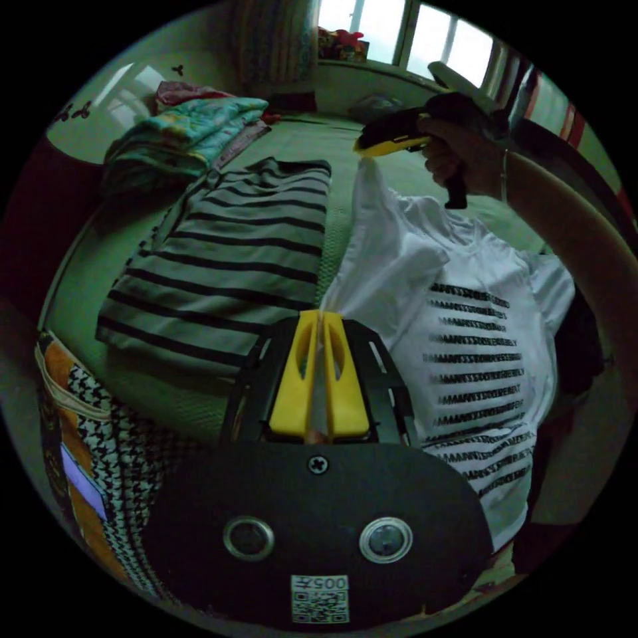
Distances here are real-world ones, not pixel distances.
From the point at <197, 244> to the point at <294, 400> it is 0.22 m.
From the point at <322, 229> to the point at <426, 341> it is 0.18 m.
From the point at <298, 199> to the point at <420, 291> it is 0.20 m.
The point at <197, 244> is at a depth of 0.18 m.
